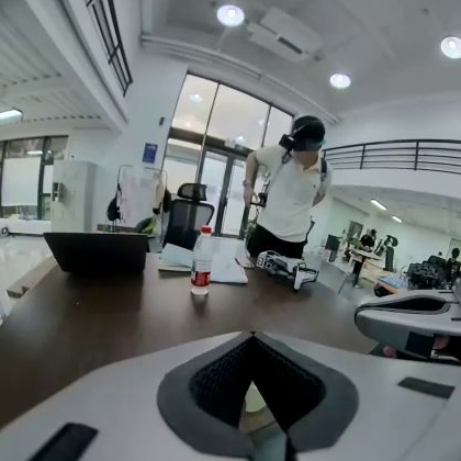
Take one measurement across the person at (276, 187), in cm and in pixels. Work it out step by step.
Real size ≈ 55.9 cm
Endpoints: (244, 190), (330, 184)
Size in the image = √((330 − 244)² + (190 − 184)²) = 86 px
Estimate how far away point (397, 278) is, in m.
1.169
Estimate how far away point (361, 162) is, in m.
3.645
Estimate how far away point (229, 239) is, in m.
4.598
